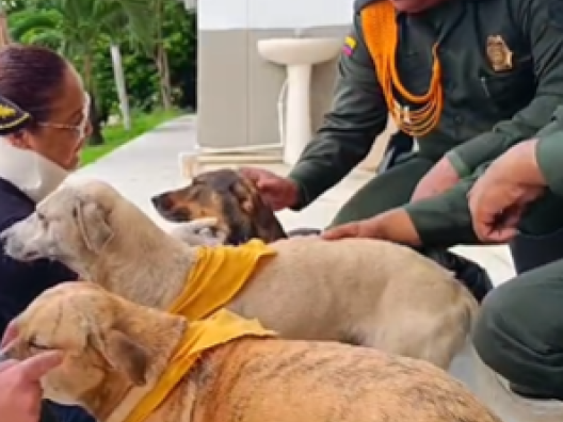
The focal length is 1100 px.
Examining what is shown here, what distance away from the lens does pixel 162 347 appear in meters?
2.33

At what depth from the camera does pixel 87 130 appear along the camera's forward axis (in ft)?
10.6

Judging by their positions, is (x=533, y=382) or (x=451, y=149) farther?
(x=451, y=149)

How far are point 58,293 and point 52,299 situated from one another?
3cm

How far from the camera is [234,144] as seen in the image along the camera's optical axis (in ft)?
36.9

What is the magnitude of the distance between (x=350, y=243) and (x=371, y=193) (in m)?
0.68

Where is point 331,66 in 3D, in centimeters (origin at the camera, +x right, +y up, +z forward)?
(46, 136, 1039)

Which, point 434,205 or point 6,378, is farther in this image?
point 434,205

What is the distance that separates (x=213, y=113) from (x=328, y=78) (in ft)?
4.57

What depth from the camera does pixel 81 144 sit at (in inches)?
124

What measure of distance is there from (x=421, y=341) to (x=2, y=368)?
5.01ft

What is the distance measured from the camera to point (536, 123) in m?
3.40

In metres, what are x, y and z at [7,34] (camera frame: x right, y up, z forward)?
(-3.85, 2.50, 15.13)

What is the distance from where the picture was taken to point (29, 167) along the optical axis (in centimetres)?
293

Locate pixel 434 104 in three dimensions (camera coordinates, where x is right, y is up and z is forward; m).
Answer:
(0.51, 0.36, 3.77)

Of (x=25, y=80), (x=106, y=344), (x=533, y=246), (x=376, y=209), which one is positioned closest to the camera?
(x=106, y=344)

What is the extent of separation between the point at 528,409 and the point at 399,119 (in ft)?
3.89

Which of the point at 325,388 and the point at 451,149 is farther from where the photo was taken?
the point at 451,149

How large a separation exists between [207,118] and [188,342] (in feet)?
29.2

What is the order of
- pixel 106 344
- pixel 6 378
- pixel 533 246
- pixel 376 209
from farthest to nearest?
pixel 376 209 > pixel 533 246 > pixel 106 344 > pixel 6 378

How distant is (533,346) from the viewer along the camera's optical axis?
243 centimetres

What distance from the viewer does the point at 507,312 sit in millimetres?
2480

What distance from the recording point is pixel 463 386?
2.08 meters
